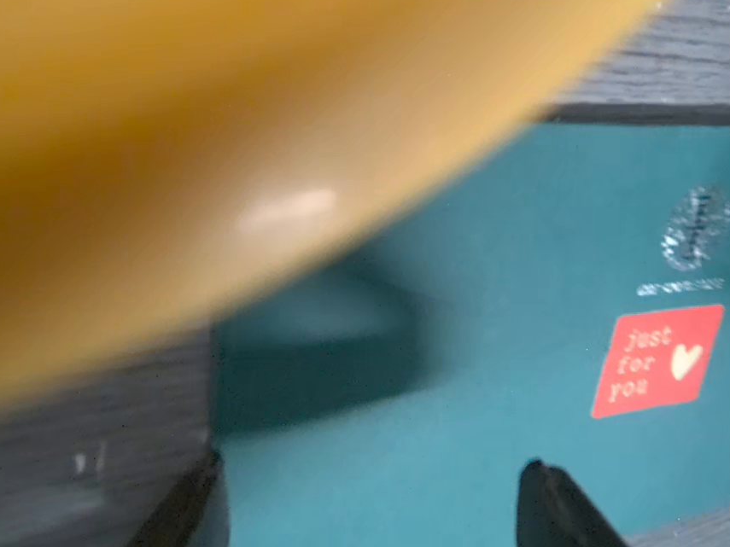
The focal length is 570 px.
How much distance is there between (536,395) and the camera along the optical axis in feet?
0.42

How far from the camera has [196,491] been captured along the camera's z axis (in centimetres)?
9.2

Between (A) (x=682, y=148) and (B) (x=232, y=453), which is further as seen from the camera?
(A) (x=682, y=148)

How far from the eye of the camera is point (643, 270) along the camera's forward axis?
129 mm

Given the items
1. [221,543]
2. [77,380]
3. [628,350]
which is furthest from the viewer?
[628,350]

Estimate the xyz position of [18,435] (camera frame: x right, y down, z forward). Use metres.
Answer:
(-0.047, 0.020, 0.081)

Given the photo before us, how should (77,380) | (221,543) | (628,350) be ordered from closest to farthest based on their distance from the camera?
(77,380) < (221,543) < (628,350)

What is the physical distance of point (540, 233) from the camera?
111mm

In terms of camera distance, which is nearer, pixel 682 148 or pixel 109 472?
pixel 109 472

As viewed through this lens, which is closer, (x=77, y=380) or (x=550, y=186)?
(x=77, y=380)

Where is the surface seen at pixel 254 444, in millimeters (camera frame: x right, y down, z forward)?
(-18, 25, 98)

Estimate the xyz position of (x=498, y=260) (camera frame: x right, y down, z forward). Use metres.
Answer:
(0.025, -0.003, 0.108)

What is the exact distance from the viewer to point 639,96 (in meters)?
0.11

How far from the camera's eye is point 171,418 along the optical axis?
0.09 meters

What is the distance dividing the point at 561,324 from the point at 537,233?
23 mm

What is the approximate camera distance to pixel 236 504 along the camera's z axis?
3.99 inches

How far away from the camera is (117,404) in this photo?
0.09 meters

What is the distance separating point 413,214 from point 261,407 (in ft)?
0.12

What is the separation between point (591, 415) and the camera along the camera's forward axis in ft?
0.46

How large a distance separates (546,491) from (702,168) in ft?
0.26

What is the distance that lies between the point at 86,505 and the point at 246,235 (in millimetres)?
45
